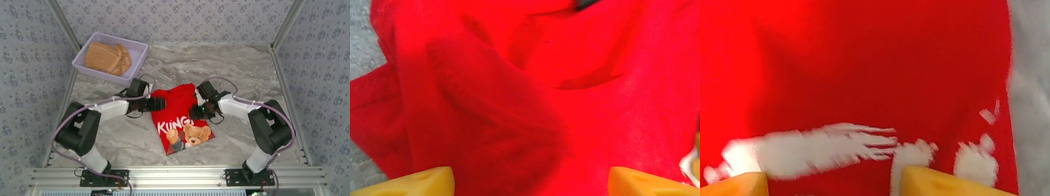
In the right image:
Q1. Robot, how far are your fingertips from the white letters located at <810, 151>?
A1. It measures 1.1 cm.

